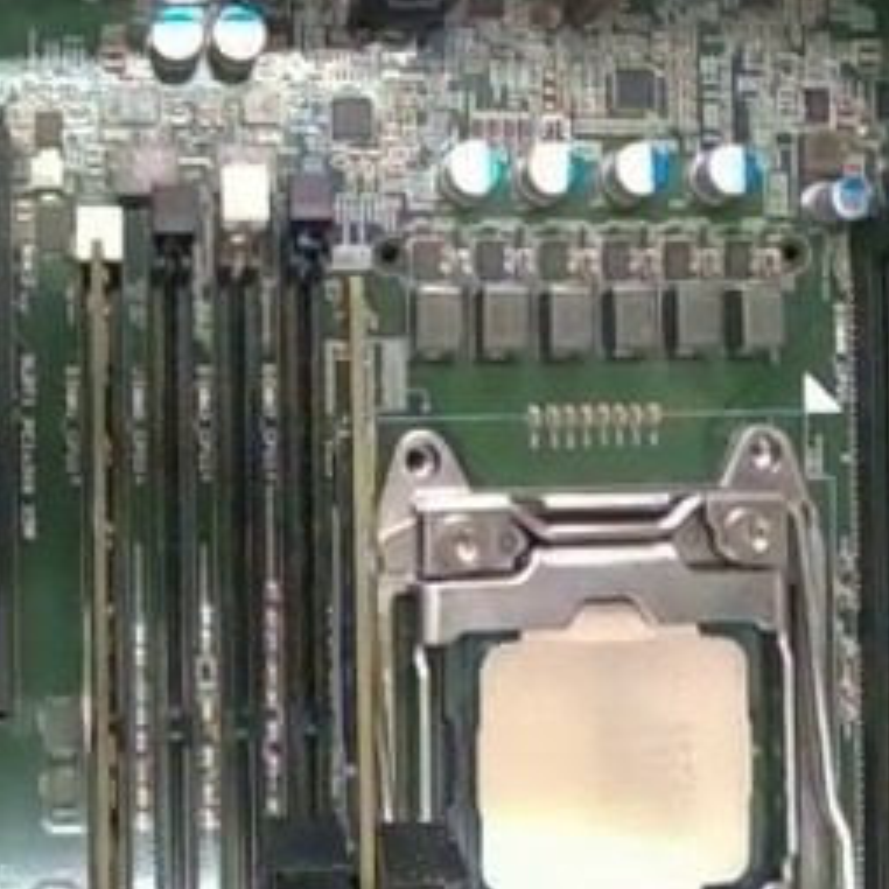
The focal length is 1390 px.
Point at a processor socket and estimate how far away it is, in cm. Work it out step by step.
Location: (631, 719)
Edges: (397, 724), (834, 696)
Apparent size = sqrt((834 - 397)**2 + (724 - 696)**2) = 438 px
Real size ~ 7.1 cm
Distance = focal length * real size / apparent size = 1390 * 7.1 / 438 = 22.5 cm
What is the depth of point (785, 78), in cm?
22.5
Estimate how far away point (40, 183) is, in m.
0.212
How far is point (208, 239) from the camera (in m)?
0.211
